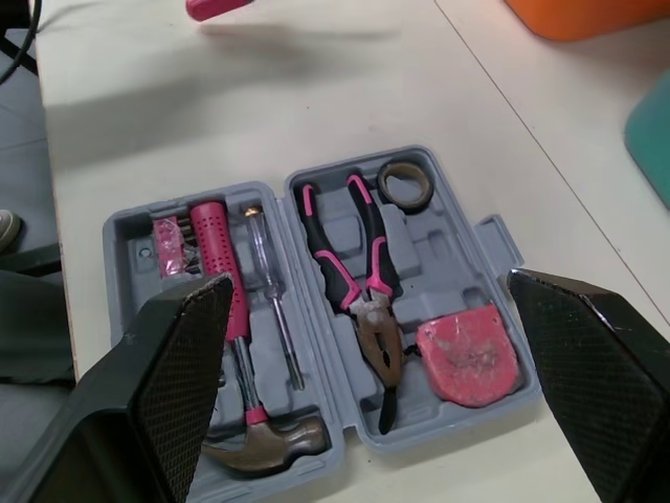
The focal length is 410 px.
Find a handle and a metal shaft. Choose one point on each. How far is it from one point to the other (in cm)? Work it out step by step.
Handle: at (342, 290), depth ≈ 27.2 cm
Metal shaft: at (266, 264), depth ≈ 28.3 cm
Difference across the image ≈ 5.5 cm
Depth difference = 28.3 - 27.2 = 1.1 cm
Total distance = √(difference across the image² + depth difference²) = √(5.5² + 1.1²) = 5.6 cm
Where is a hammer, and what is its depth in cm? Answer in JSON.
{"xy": [270, 450], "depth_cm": 22.9}
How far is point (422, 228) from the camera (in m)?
0.304
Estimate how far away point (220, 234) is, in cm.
28.5
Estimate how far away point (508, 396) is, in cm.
24.7
